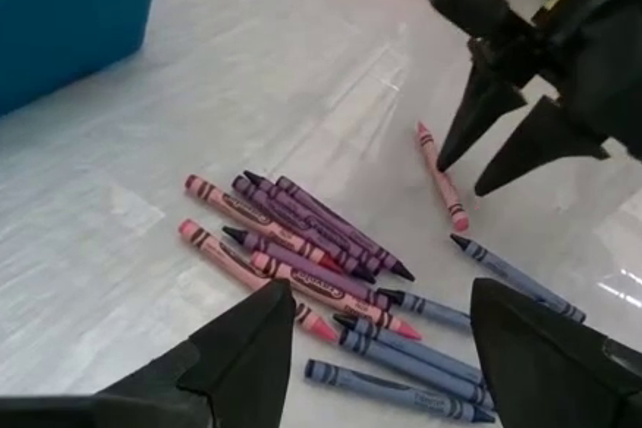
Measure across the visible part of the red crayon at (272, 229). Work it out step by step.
Real size: about 9.2 cm
Edges: (186, 178), (342, 272)
Size in the image = sqrt((342 - 186)^2 + (272 - 178)^2) = 182 px
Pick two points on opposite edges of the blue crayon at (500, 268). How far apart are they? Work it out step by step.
Real size: about 9.0 cm
Edges: (452, 237), (582, 322)
Size in the image = sqrt((582 - 452)^2 + (322 - 237)^2) = 155 px
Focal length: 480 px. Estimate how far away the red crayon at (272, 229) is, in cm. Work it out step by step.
Distance from the camera = focal length * real size / size in the image = 480 * 9.2 / 182 = 24.3 cm
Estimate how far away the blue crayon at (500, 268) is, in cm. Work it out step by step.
Distance from the camera = focal length * real size / size in the image = 480 * 9.0 / 155 = 27.9 cm
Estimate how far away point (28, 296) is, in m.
0.189
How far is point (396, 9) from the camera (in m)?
0.451
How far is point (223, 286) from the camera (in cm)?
21.9
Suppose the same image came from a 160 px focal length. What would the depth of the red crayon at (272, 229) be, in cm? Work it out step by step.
Distance from the camera = focal length * real size / size in the image = 160 * 9.2 / 182 = 8.1 cm
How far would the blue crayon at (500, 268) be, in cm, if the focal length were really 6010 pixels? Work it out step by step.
Distance from the camera = focal length * real size / size in the image = 6010 * 9.0 / 155 = 349.0 cm
